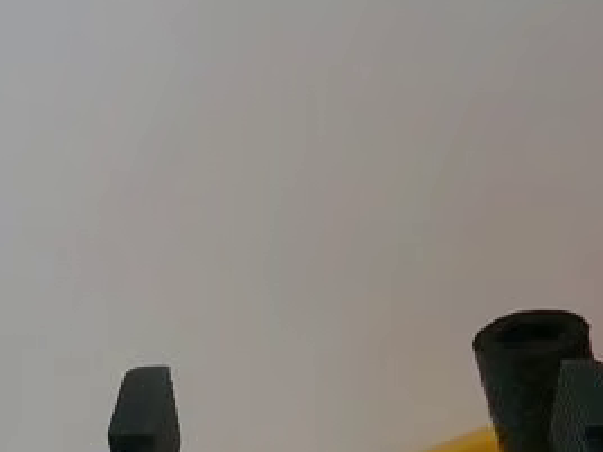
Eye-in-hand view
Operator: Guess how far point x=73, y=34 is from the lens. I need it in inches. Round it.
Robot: ~19in.
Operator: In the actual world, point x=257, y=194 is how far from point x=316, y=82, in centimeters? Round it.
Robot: ~7cm.
